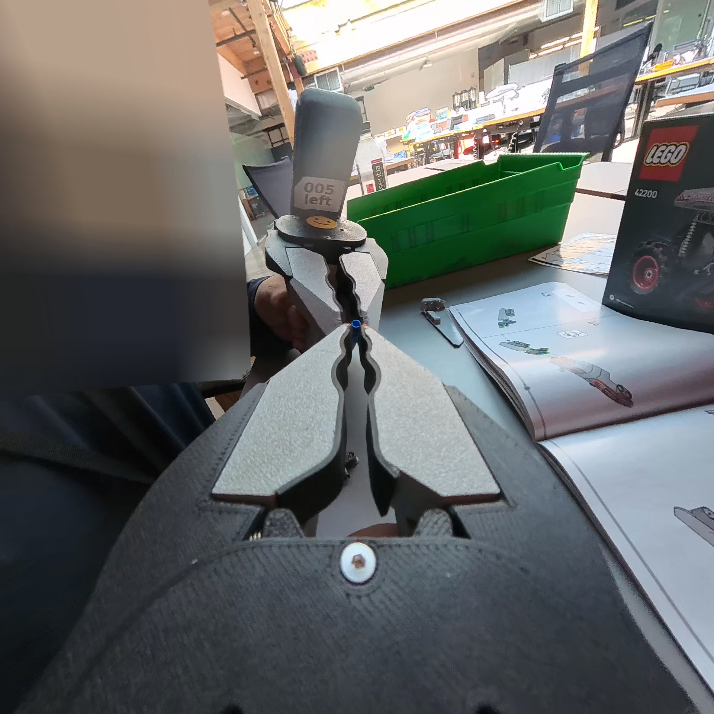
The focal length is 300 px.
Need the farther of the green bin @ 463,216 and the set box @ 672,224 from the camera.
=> Probably the green bin.
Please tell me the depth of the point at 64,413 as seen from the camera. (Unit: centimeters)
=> 19.2 centimeters, roughly.
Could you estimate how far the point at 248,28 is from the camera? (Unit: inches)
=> 180.3 inches from the camera.
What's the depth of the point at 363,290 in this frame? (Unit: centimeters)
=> 19.2 centimeters.
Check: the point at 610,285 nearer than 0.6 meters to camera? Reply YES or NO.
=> YES
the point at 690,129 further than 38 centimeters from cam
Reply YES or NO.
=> NO
